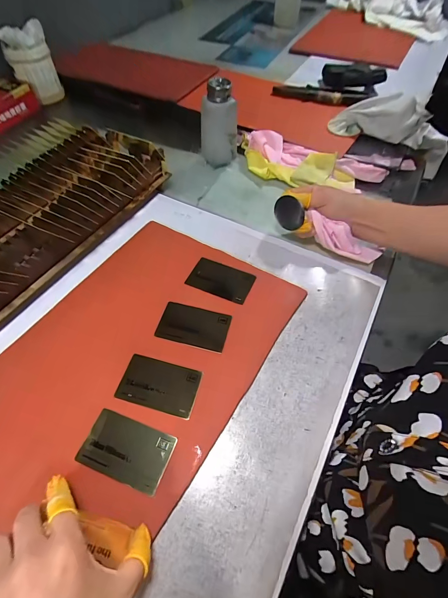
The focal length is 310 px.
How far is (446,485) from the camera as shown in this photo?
0.161m

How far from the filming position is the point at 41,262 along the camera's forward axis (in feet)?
1.255

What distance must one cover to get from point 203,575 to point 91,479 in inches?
4.93

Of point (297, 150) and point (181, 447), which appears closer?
point (181, 447)

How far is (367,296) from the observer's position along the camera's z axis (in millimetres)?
406

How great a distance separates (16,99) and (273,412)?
856 mm

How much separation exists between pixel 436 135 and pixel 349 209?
28.3 centimetres

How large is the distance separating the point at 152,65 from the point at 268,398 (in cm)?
91.9

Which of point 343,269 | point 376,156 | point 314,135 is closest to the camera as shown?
point 343,269

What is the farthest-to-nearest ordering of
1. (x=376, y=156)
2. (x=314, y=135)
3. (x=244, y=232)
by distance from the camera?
(x=314, y=135)
(x=376, y=156)
(x=244, y=232)

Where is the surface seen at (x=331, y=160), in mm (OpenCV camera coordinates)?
(189, -243, 552)

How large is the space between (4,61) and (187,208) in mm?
635

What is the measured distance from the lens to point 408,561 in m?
0.158

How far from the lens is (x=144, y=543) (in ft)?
0.749

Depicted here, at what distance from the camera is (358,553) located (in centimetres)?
27.5

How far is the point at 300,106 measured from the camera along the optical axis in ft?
2.249

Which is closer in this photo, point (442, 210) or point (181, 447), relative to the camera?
point (181, 447)

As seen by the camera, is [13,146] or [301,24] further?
[301,24]

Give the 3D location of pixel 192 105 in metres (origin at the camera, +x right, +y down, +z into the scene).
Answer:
(-0.068, -0.410, 0.662)

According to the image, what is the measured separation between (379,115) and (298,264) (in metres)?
0.333

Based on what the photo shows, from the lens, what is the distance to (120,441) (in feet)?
0.966

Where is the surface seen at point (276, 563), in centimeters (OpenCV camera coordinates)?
(4.3, 21.9, 24.6)

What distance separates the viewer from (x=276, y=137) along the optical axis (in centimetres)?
58.8
